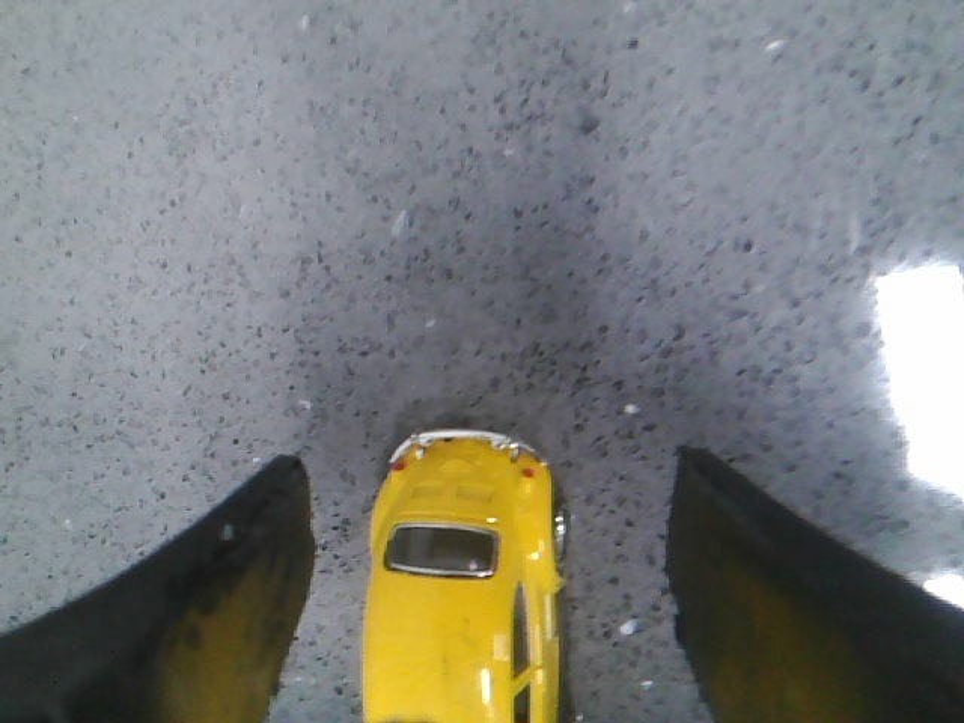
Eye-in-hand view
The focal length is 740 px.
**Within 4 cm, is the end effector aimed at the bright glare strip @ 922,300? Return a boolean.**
false

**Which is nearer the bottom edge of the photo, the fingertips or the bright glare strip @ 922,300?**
the fingertips

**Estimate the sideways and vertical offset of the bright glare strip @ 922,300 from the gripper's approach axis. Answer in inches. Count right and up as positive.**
(3.6, 0.9)

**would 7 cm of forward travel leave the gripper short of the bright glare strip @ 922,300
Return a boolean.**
false

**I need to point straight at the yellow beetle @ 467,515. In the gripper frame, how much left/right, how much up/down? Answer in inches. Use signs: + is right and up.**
(-0.1, -0.8)

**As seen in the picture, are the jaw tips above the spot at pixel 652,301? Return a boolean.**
false

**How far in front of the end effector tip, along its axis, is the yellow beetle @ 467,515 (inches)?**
1.5

